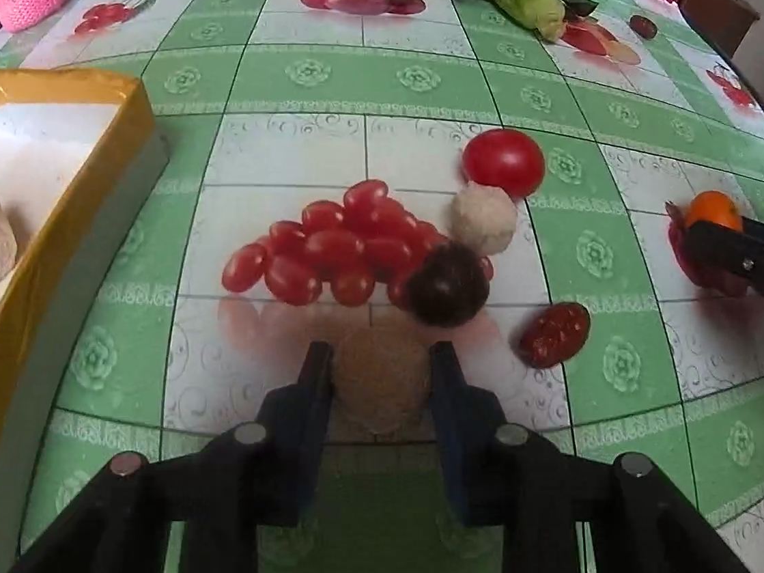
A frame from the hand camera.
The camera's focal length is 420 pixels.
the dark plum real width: 2.4cm
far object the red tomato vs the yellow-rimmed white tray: the red tomato
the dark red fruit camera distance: 12.7cm
